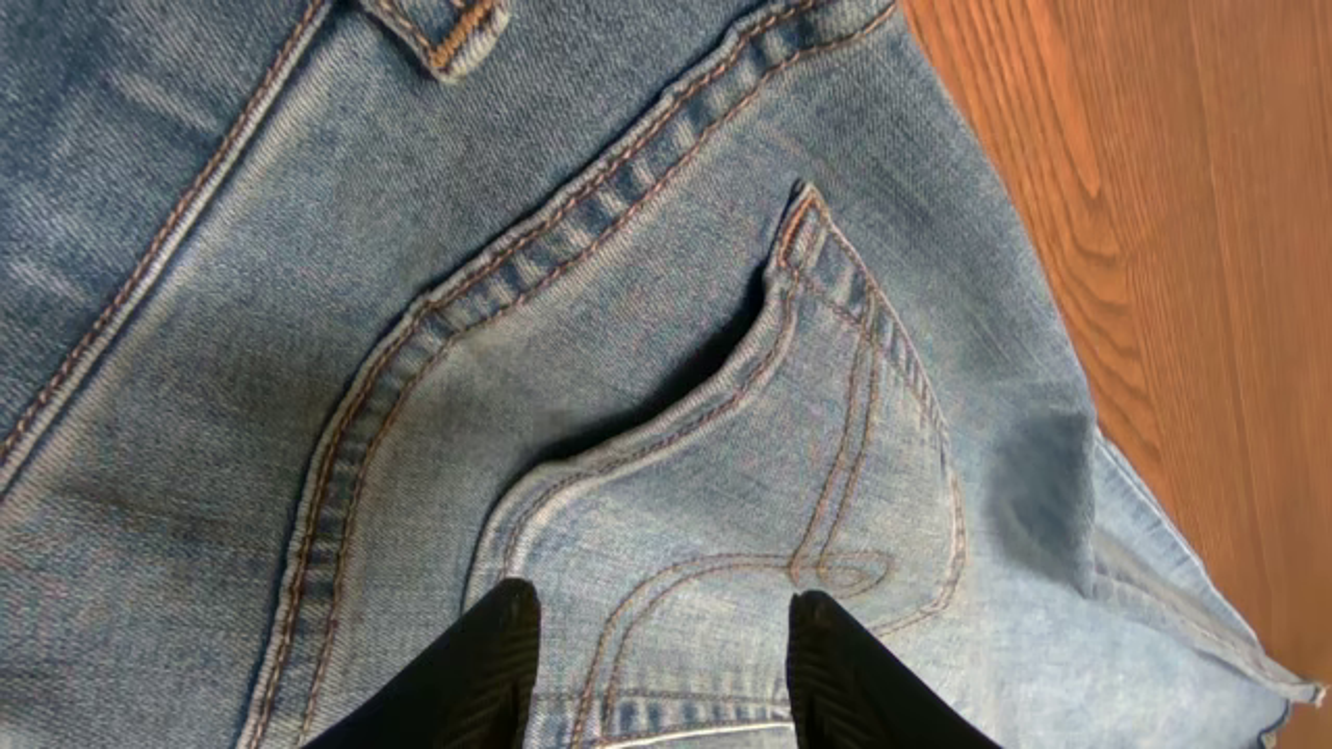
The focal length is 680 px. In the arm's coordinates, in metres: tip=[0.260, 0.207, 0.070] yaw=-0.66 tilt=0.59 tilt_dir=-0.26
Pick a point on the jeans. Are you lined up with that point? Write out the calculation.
Jeans: pixel (533, 290)
Going straight down, the gripper lands at: (472, 435)
Error right in the picture ≈ 0.017 m
Error up in the picture ≈ 0.036 m
Picture right, in the arm's axes = (cos(yaw), sin(yaw)) = (cos(-0.66), sin(-0.66)) = (0.790, -0.613)
Picture up, in the arm's axes = (-sin(yaw), cos(yaw)) = (0.613, 0.790)
Move = error right × picture right + error up × picture up = 0.017 × (0.790, -0.613) + 0.036 × (0.613, 0.790) = (0.035, 0.018) m
New position = tip + move = (0.260, 0.207) + (0.035, 0.018) = (0.295, 0.225) m
Length of the move = √(0.035² + 0.018²) = 0.039 m
Lined up (within 0.02 m)? 0.039 ≥ 0.02, so no
